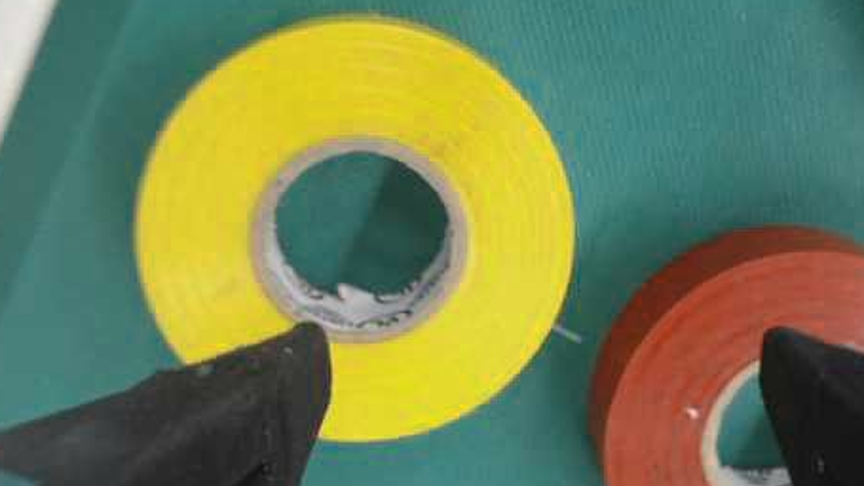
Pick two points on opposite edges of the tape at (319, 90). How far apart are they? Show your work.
Real span ≈ 7.5 cm
Edge pixels: (171, 117), (549, 329)
Span in pixels = √((549 − 171)² + (329 − 117)²) = 433 px
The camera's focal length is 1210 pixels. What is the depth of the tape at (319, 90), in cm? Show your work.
Depth = focal length × real span ÷ span in pixels = 1210 × 7.5 ÷ 433 = 21.0 cm
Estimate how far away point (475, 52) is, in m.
0.219
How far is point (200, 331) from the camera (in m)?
0.211
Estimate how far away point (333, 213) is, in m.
0.227
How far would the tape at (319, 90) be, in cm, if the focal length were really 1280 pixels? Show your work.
Depth = focal length × real span ÷ span in pixels = 1280 × 7.5 ÷ 433 = 22.2 cm
